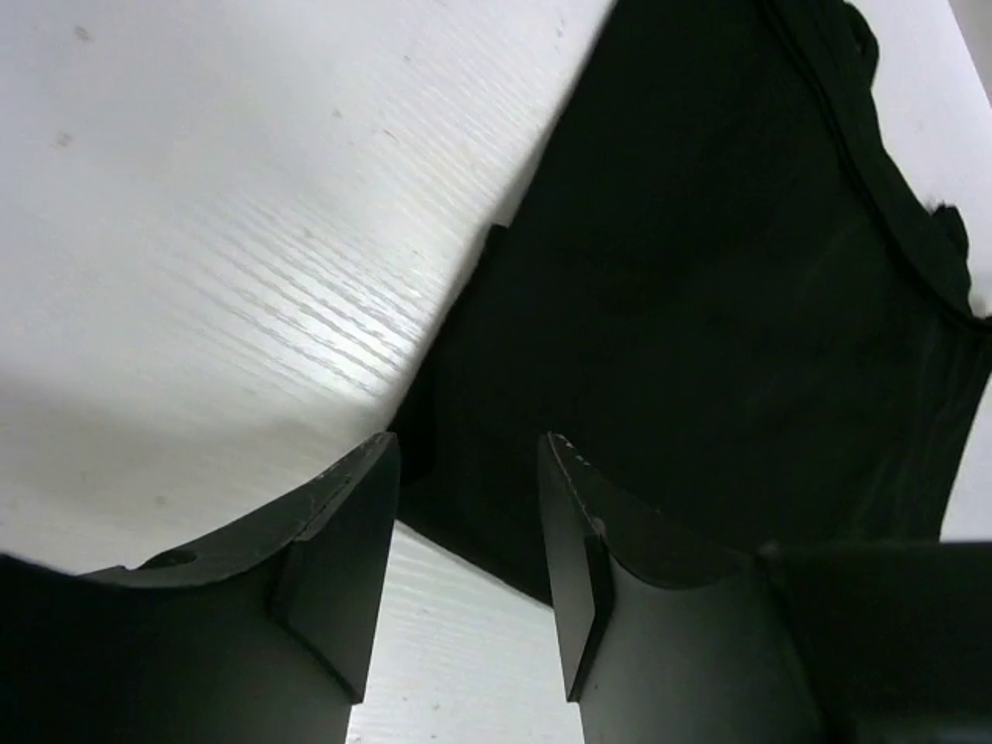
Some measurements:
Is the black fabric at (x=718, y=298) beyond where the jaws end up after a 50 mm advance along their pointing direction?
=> yep
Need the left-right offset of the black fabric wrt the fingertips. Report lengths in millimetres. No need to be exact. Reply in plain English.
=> Best guess: 109 mm right.
